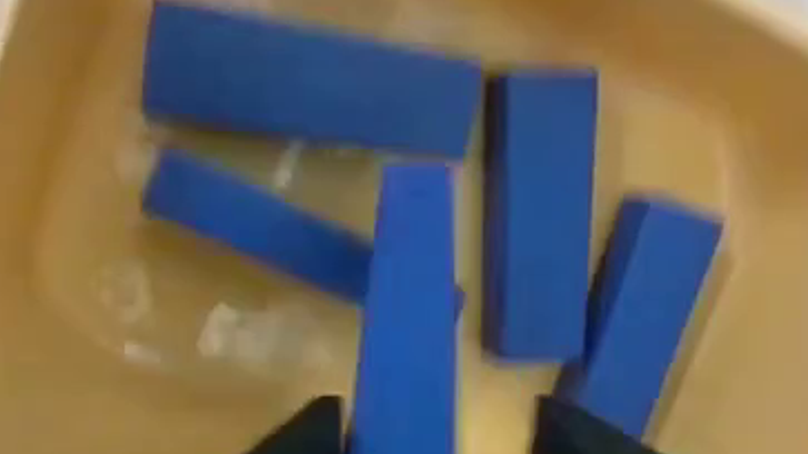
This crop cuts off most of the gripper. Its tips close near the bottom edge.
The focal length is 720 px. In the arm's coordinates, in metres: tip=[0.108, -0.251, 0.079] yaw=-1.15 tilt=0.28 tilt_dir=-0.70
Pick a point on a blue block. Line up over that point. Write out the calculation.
Blue block: pixel (248, 74)
Where the gripper would land: (341, 312)
Error right in the picture: about -0.022 m
Error up in the picture: about 0.058 m
Picture right, in the arm's axes = (cos(yaw), sin(yaw)) = (cos(-1.15), sin(-1.15)) = (0.408, -0.913)
Picture up, in the arm's axes = (-sin(yaw), cos(yaw)) = (0.913, 0.408)
Move = error right * picture right + error up * picture up = -0.022 * (0.408, -0.913) + 0.058 * (0.913, 0.408) = (0.044, 0.044) m
Target = tip + move = (0.108, -0.251) + (0.044, 0.044) = (0.152, -0.207) m
Length of the move = sqrt(0.044^2 + 0.044^2) = 0.062 m
Lined up before moving (within 0.02 m)? 0.062 >= 0.02, so no
